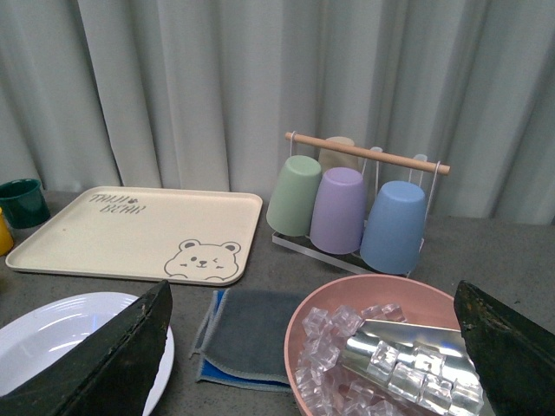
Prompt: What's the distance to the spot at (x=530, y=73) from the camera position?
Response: 0.550 m

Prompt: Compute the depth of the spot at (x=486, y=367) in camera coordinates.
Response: 0.087 m

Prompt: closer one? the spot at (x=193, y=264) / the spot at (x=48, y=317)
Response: The spot at (x=48, y=317)

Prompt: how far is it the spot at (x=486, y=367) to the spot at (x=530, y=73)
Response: 0.639 m

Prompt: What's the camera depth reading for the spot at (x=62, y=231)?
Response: 0.626 m

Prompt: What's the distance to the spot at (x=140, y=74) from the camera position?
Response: 0.622 m

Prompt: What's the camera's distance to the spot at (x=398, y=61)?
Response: 0.598 m

